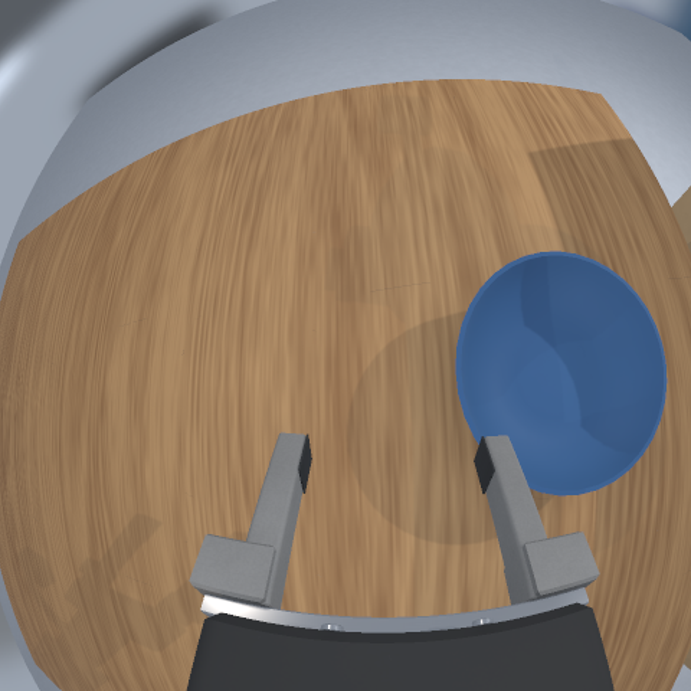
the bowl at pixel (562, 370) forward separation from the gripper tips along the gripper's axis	74 millimeters.
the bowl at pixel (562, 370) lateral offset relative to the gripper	Right 116 millimeters.
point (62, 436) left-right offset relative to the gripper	Left 367 millimeters.
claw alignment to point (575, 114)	Right 211 millimeters, up 199 millimeters.
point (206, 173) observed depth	290 millimeters.
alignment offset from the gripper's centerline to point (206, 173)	Left 193 millimeters, up 118 millimeters.
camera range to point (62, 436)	249 millimeters.
